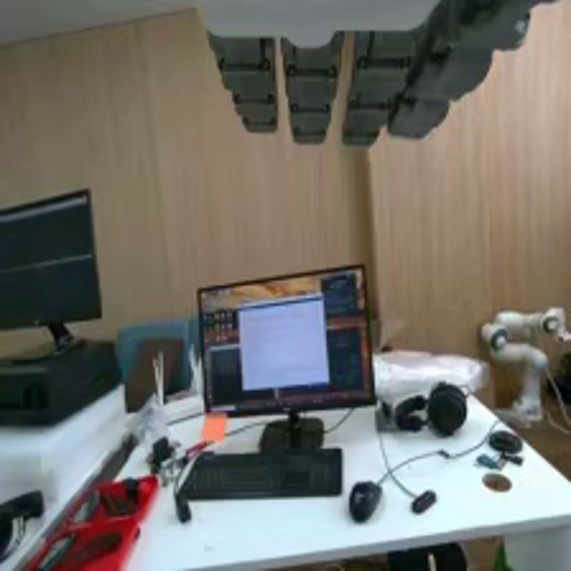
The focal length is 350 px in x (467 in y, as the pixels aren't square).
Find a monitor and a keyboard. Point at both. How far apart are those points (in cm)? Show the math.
Monitor: pixel (286, 342), depth ≈ 108.5 cm
Keyboard: pixel (261, 472), depth ≈ 95.2 cm
Difference in the image plane ≈ 26.1 cm
Depth difference = 108.5 - 95.2 = 13.3 cm
Total distance = √(difference in the image plane² + depth difference²) = √(26.1² + 13.3²) = 29.3 cm
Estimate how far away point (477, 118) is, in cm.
248.5
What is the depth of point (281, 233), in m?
2.74
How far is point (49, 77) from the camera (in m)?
2.72
